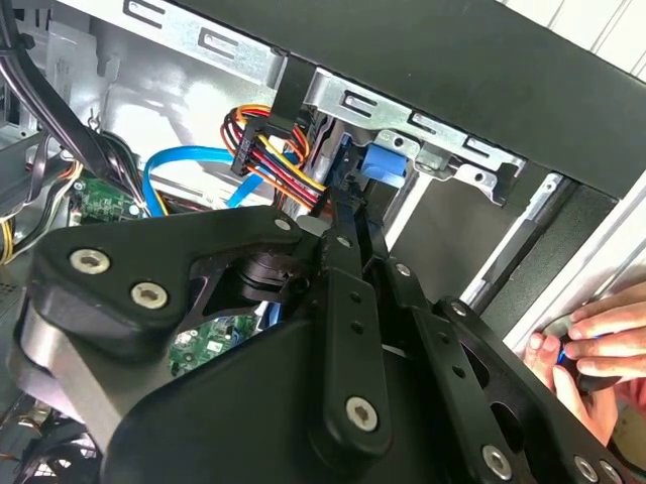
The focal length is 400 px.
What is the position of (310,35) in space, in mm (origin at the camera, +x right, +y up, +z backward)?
(-3, 60, -118)

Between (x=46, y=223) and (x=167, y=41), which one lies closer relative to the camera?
(x=167, y=41)

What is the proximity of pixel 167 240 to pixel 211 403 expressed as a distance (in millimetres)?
37

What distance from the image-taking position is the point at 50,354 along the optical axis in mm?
69

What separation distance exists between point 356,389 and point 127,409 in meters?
0.036

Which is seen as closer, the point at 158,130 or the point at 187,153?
the point at 187,153

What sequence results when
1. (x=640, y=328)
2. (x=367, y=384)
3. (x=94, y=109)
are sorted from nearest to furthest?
(x=367, y=384), (x=94, y=109), (x=640, y=328)

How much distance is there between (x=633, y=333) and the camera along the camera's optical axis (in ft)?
1.128

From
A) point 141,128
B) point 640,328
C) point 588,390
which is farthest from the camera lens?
point 588,390

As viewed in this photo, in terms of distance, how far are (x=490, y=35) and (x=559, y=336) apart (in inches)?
14.88

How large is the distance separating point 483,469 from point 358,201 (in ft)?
0.356

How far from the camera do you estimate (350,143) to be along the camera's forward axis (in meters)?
0.160

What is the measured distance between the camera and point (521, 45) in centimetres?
12.1

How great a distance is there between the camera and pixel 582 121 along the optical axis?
5.24 inches

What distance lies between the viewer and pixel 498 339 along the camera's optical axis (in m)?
0.113

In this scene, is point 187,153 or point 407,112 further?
point 187,153

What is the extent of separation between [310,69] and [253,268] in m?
0.065

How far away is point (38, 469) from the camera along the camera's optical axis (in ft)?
1.104

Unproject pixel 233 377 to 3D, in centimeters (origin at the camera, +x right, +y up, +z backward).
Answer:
(-1.5, -2.3, -6.8)

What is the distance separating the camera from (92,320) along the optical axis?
6.5cm

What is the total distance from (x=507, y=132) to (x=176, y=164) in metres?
0.251

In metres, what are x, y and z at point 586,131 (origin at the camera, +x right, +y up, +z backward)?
(0.090, 0.037, -0.135)

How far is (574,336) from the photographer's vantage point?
0.379 meters
